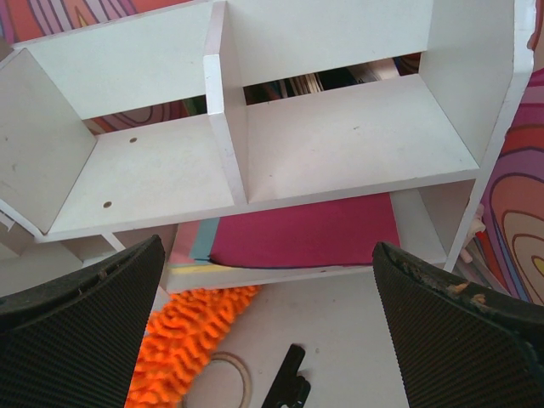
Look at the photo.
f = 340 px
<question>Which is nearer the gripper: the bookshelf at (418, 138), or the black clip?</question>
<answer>The bookshelf</answer>
